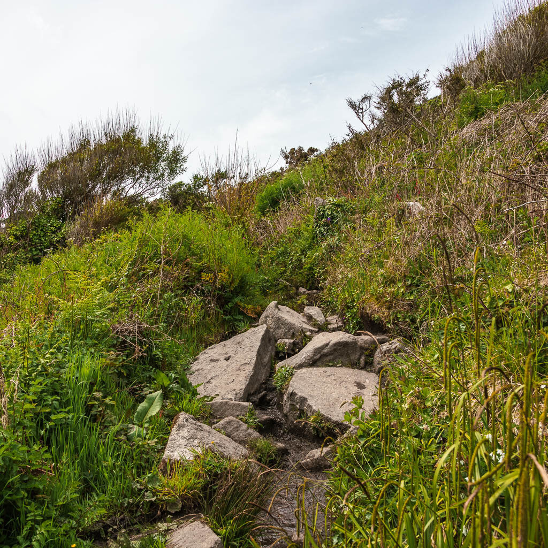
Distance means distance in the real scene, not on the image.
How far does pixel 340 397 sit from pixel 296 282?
3.89 metres

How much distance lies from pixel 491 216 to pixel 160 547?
4.31 meters

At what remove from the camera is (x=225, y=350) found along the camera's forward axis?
491 cm

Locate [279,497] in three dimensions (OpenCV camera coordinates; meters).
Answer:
(0.04, 1.59, 2.77)

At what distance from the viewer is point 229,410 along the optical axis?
12.3 ft

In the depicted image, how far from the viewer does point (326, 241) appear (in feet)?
23.2

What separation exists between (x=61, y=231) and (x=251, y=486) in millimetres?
11873

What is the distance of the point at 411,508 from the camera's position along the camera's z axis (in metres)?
1.72

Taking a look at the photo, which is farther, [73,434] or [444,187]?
[444,187]

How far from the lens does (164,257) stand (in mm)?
5949

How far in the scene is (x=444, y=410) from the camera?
97.0 inches

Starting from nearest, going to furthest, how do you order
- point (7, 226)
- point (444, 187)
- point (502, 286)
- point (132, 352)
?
point (502, 286)
point (132, 352)
point (444, 187)
point (7, 226)

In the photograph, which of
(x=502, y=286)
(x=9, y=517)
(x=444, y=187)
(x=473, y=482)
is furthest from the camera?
(x=444, y=187)

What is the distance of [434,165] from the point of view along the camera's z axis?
581cm

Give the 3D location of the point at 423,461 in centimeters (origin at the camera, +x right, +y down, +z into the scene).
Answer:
(82, 103, 214)

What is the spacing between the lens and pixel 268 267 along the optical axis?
7699mm

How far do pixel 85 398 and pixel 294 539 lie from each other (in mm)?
1789

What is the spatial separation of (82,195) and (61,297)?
11.4 meters

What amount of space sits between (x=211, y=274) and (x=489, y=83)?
848cm

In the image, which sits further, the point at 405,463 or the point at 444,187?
the point at 444,187

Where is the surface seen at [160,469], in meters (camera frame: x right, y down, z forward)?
(-0.76, 1.31, 2.60)

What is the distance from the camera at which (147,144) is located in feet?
55.7

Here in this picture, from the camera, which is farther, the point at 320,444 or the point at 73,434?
the point at 320,444
